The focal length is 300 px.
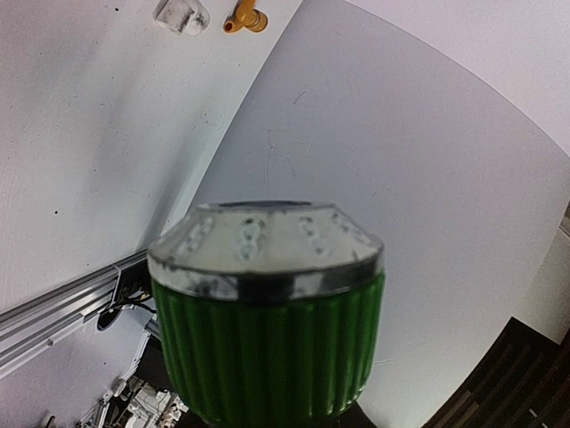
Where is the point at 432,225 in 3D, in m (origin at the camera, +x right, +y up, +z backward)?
(0.386, -0.041, -0.690)

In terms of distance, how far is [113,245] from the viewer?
0.444 m

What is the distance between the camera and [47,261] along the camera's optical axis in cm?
29.1

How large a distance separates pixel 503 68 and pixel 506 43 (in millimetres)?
97

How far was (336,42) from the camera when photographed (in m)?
0.673

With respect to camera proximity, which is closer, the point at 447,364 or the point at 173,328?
the point at 173,328

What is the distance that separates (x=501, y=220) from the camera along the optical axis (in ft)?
2.177

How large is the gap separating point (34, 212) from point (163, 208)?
1.093ft

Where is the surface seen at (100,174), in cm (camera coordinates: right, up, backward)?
(-21.8, 4.2, -32.7)

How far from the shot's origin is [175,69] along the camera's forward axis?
361 mm

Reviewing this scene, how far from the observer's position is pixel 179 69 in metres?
0.370

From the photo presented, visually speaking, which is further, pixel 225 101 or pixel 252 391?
pixel 225 101

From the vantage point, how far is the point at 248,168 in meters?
0.728

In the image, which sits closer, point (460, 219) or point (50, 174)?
point (50, 174)

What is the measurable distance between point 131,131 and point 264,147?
0.404 m

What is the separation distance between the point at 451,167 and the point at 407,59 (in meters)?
0.294

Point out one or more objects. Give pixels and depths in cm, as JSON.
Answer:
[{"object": "yellow faucet", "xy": [245, 16], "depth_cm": 40.4}]

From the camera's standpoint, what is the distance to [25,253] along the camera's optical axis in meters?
0.247
